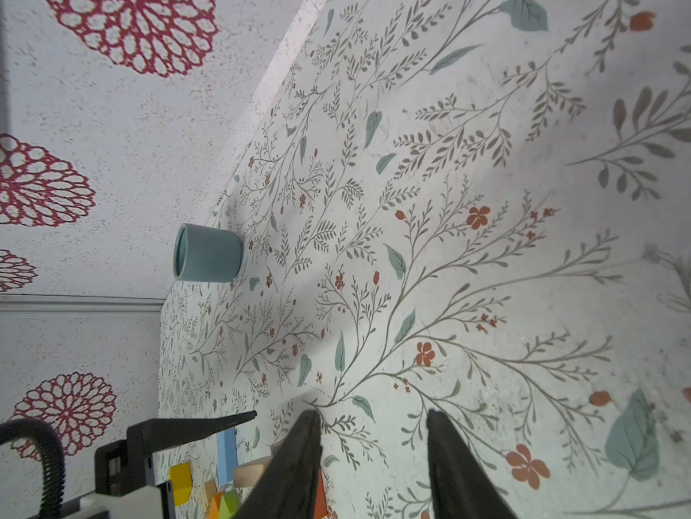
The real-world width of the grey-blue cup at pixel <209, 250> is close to 7.3 cm.
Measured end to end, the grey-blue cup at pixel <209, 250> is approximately 10.4 cm.
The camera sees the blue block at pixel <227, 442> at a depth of 38.8 cm.
